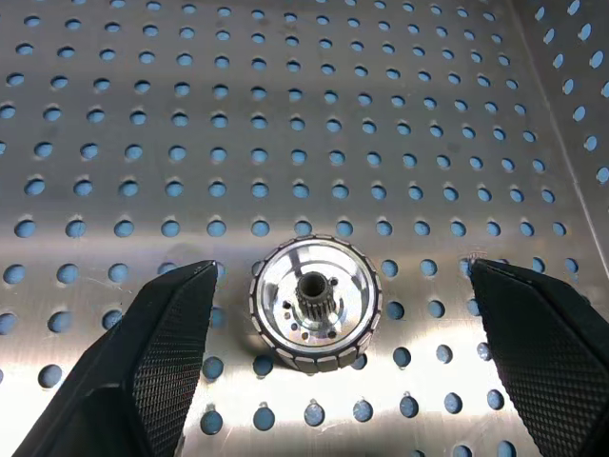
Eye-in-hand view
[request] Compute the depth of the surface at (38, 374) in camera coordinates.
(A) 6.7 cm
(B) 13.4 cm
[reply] (B) 13.4 cm
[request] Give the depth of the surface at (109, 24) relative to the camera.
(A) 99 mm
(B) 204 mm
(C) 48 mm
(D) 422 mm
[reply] (B) 204 mm
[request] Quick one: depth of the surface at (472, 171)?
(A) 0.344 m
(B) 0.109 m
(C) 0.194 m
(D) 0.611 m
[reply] (C) 0.194 m
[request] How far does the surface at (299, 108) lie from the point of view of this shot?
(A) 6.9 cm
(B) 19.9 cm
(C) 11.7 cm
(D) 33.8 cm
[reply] (B) 19.9 cm
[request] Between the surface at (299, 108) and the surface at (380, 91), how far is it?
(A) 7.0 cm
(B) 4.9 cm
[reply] (B) 4.9 cm
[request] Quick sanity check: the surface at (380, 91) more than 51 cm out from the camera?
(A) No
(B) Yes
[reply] (A) No
